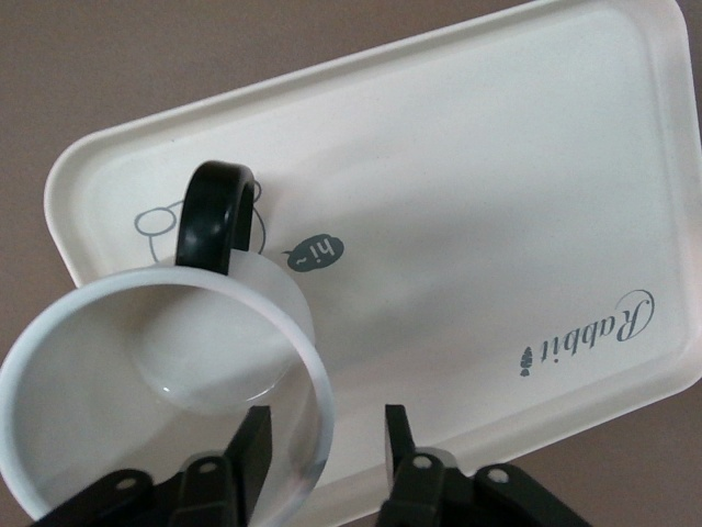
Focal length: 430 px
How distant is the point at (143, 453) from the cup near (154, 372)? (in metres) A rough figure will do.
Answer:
around 0.05 metres
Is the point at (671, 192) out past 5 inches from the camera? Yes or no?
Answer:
yes
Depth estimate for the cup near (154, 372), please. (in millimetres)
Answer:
around 203 millimetres
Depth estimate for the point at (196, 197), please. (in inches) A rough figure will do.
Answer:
around 5 inches
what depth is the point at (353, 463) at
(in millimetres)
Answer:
around 230 millimetres
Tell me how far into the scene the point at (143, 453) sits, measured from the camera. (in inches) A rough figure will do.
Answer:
around 6 inches
